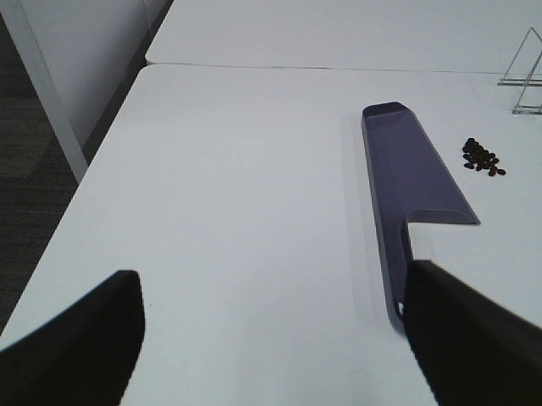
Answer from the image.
Q1. Give the range difference of pixel (403, 182) relative to pixel (195, 287).
[1] 18.7 cm [2] 13.1 cm [3] 9.2 cm
A1. 3

Q2. how much further is the pale post at pixel (47, 94) than pixel (468, 379) from the cam
[1] 45.4 cm [2] 29.4 cm
A2. 1

Q3. Can you tell how far the dustpan at pixel (415, 178) is from the camera?
[1] 90.8 cm [2] 50.2 cm
A3. 2

Q4. At what distance from the camera does pixel (41, 194) appear?
[1] 139.9 cm [2] 83.0 cm [3] 235.9 cm [4] 49.2 cm
A4. 1

Q5. distance camera pixel (446, 349)
[1] 3.0 cm [2] 5.4 cm [3] 9.7 cm [4] 1.7 cm
A5. 3

Q6. Taking depth into account, what's the distance between pixel (333, 269) and the pale post at pixel (47, 94)?
[1] 91.1 cm [2] 42.2 cm [3] 196.6 cm [4] 424.4 cm
A6. 2

